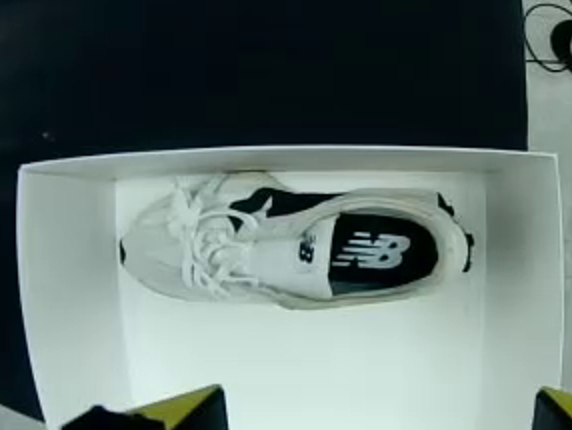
Prompt: The point at [63, 413] — depth, in mm?
Response: approximately 301 millimeters

Prompt: The point at [363, 199] — depth, in mm?
Response: approximately 287 millimeters

Prompt: The white-and-black shoe at [297, 247] — depth, in mm?
Response: approximately 277 millimeters

Prompt: The white shoebox at [71, 357] — depth, in mm?
Response: approximately 328 millimeters

Prompt: The point at [137, 393] — depth, in mm?
Response: approximately 415 millimeters

Prompt: The point at [473, 293] — depth, in mm?
Response: approximately 345 millimeters

Prompt: Say the depth of the point at [243, 253]. I need it in mm.
Response: approximately 301 millimeters

Prompt: How distant is the white shoebox at [71, 357] from the point at [231, 265], in mm?
Response: approximately 180 millimeters

